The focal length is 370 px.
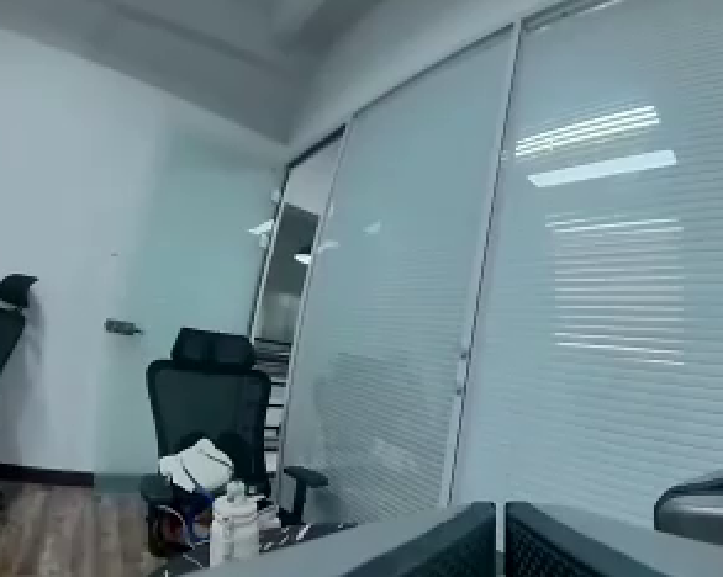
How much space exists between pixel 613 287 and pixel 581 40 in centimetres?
83.6

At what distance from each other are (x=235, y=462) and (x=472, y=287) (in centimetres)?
122.2

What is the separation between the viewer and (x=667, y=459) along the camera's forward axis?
48.6 cm

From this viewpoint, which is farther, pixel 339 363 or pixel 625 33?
pixel 339 363

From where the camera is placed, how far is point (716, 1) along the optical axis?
55.9 centimetres

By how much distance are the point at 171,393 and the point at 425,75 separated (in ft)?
5.624

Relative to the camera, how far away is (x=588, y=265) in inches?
28.86

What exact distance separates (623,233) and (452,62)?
1.155 meters

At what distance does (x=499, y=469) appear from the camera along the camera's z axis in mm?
797

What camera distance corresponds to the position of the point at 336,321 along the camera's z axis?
1.594 metres

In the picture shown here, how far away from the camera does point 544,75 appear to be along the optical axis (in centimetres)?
100.2

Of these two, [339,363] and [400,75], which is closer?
[339,363]

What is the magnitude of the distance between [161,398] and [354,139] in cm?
149.9

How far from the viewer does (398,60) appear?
6.220ft

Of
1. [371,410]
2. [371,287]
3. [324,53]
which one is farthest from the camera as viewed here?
[324,53]

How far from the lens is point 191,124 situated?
2.577m

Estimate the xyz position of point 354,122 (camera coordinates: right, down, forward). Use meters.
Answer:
(-0.074, -0.917, 2.057)

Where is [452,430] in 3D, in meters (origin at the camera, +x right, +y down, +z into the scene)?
(0.226, 0.378, 0.926)

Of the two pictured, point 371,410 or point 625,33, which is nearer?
point 625,33

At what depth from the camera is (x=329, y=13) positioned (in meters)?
2.819

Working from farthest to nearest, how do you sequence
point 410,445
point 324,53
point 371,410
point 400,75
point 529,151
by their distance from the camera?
1. point 324,53
2. point 400,75
3. point 371,410
4. point 410,445
5. point 529,151

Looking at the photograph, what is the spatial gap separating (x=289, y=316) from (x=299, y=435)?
1.304 metres

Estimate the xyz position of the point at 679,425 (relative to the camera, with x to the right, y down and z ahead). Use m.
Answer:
(0.568, 0.255, 0.484)
